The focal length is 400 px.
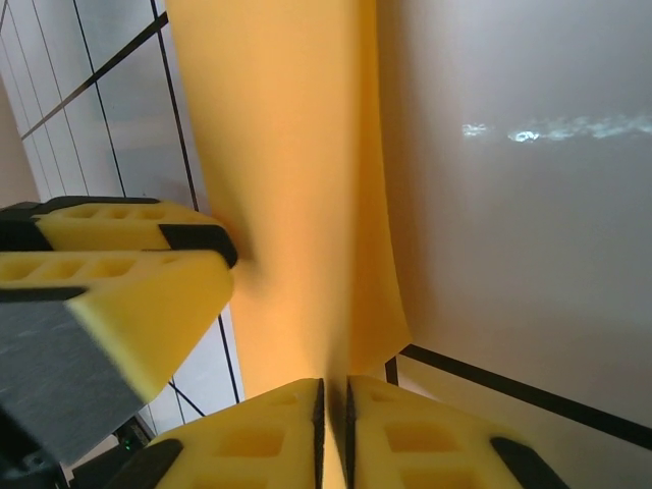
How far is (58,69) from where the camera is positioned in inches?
10.97

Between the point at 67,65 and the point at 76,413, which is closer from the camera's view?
the point at 76,413

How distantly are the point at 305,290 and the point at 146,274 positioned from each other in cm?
4.2

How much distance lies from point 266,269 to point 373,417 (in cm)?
6.9

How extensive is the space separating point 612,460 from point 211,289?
98 mm

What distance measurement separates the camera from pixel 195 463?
5.8 cm

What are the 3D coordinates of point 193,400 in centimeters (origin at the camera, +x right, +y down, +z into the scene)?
(-8.3, 9.5, 25.2)

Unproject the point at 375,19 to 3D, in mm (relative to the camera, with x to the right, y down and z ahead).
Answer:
(10, -45, 78)

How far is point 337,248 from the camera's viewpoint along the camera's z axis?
0.316ft

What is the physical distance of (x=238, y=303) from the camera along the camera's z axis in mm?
153

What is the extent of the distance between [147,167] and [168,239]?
3.33 inches

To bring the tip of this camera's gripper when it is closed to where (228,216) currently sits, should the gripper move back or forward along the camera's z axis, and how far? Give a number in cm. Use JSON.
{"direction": "forward", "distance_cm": 4.8}

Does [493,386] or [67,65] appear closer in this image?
[493,386]

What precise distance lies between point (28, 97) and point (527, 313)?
0.50 m

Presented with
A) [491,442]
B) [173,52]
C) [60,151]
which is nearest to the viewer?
[491,442]

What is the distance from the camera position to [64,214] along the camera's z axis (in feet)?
0.44

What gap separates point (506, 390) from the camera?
0.261 feet

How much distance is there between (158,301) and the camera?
0.10 metres

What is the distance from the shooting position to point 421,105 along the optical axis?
0.251ft

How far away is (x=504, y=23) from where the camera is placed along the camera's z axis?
0.06 metres

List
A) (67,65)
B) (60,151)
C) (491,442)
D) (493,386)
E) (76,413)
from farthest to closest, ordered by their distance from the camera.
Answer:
(60,151)
(67,65)
(76,413)
(493,386)
(491,442)

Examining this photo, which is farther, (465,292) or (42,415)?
(42,415)

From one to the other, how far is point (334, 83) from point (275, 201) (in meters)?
0.04

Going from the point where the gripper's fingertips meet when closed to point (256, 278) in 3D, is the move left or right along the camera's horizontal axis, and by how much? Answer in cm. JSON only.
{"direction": "left", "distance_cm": 2.5}

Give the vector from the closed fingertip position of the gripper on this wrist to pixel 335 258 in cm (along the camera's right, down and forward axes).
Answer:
(0.0, -3.2, 0.5)

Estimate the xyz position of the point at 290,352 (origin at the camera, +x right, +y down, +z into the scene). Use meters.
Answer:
(-0.011, 0.034, 0.131)

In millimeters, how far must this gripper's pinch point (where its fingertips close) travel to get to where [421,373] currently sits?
22
